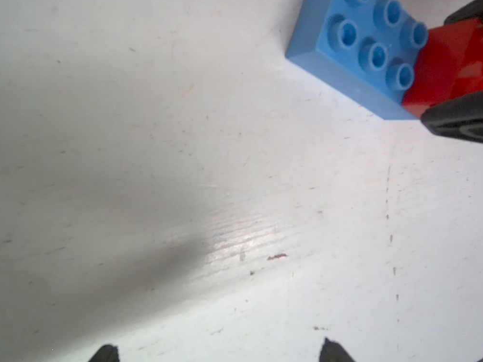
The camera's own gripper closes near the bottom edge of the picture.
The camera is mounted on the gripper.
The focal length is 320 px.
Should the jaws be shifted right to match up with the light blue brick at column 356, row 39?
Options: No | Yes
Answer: Yes
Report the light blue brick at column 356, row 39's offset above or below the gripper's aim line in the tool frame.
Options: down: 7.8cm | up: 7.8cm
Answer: up: 7.8cm
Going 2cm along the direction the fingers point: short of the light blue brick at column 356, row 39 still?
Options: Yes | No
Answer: Yes
